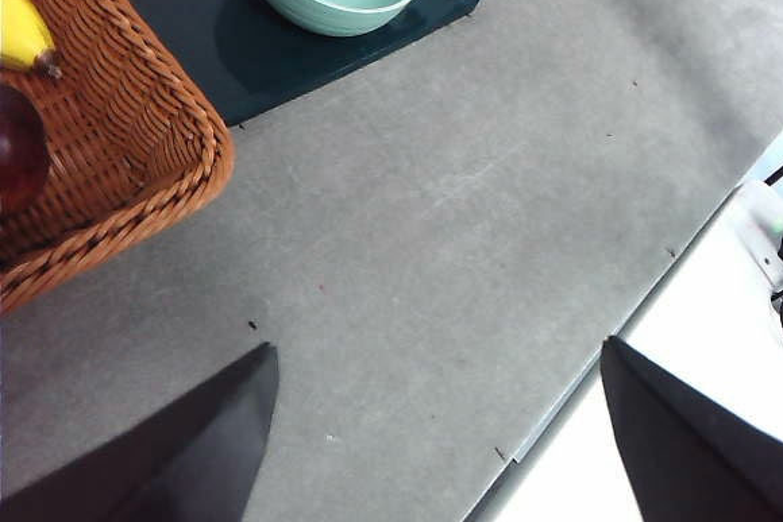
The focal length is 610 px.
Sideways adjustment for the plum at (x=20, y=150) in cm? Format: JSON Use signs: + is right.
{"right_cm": -18.3}
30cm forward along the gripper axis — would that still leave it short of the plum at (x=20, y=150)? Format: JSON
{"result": false}
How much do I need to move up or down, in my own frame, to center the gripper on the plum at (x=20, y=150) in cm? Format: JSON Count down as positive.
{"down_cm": -0.2}
